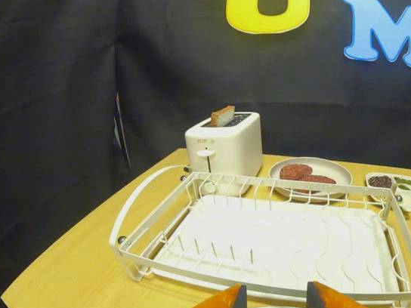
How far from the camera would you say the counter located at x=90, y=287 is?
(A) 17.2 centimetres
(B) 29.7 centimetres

B

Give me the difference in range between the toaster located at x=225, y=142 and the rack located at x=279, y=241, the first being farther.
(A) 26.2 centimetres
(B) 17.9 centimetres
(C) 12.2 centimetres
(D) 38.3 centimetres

C

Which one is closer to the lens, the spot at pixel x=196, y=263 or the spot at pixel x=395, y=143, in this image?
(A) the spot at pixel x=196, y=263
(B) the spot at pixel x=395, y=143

A

